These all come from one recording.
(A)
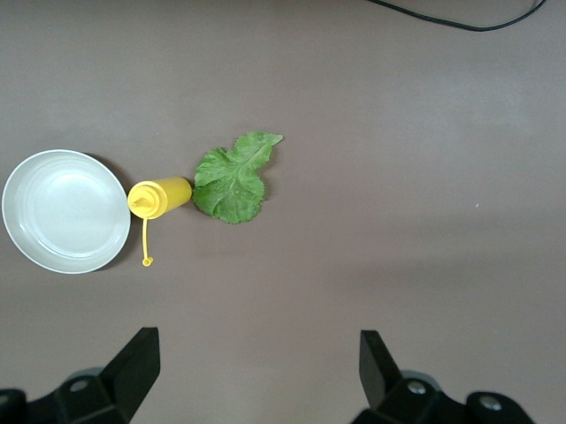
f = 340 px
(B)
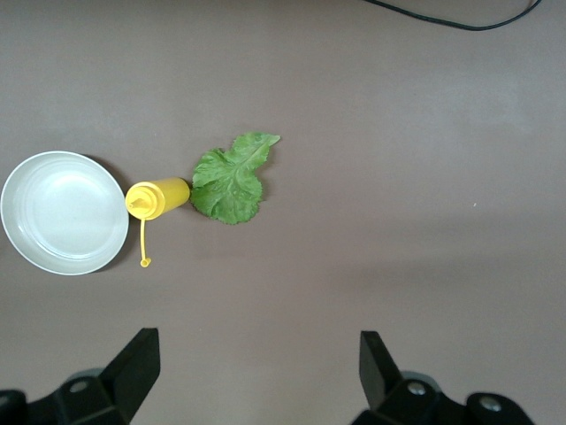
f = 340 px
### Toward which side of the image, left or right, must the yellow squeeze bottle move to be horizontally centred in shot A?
Right.

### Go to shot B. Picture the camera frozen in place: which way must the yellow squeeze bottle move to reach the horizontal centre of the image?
Right.

